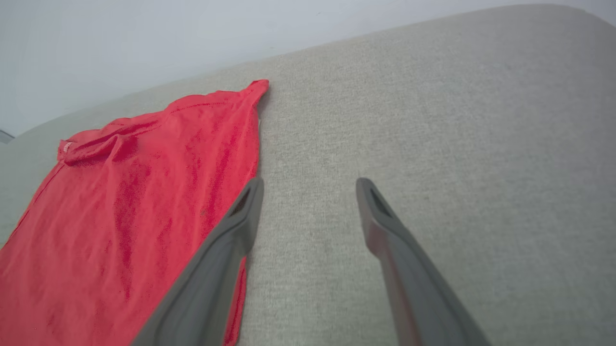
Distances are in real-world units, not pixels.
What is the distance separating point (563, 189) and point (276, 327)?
0.22m

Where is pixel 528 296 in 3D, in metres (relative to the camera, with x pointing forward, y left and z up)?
(0.130, -0.130, -0.075)

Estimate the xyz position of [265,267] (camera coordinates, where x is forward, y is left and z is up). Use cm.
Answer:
(17.1, 3.0, -7.2)

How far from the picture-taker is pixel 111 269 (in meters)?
0.20

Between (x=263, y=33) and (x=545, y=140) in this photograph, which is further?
(x=263, y=33)

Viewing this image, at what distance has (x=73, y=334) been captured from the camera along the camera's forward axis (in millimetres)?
179

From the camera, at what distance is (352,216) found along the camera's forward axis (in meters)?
0.18

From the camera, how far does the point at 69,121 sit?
16.73 inches

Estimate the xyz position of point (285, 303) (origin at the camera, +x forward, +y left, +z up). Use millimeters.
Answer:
(157, 15, -91)

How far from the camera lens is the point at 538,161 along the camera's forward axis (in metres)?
0.17

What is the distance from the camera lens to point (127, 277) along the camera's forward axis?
193mm

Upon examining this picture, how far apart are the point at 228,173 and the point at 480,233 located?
0.20 meters

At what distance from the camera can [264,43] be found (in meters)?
0.49

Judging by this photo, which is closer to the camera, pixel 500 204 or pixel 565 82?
pixel 500 204

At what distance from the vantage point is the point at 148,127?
28.9cm

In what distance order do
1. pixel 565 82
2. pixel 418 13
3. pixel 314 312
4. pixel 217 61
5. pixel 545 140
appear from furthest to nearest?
pixel 217 61, pixel 418 13, pixel 565 82, pixel 545 140, pixel 314 312

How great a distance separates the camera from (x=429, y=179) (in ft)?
0.59

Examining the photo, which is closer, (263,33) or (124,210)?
(124,210)

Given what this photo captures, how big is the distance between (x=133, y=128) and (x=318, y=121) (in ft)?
0.79

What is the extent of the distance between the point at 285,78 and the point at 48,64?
2.121ft

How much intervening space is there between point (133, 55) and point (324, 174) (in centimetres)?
57.2

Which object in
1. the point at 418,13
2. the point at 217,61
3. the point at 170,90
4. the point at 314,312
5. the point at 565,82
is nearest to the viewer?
the point at 314,312

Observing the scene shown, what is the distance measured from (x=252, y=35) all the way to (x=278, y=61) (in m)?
0.19
